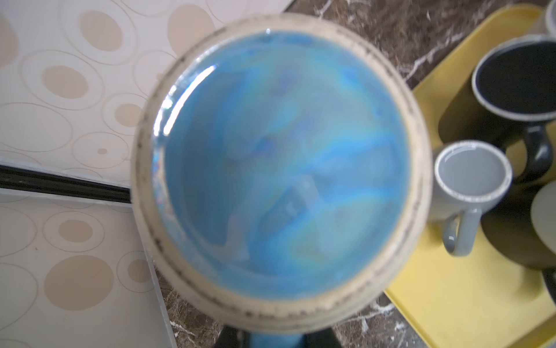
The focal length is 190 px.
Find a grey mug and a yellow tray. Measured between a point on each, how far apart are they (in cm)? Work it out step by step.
Grey mug: at (472, 170), depth ≈ 17.5 cm
Yellow tray: at (473, 301), depth ≈ 22.6 cm
Difference in the image plane ≈ 15.0 cm
Depth difference = 22.6 - 17.5 = 5.1 cm
Distance = √(difference in the image plane² + depth difference²) = √(15.0² + 5.1²) = 15.8 cm
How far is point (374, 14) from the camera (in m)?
0.364
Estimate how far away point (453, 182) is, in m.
0.178
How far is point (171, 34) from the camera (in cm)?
40.1
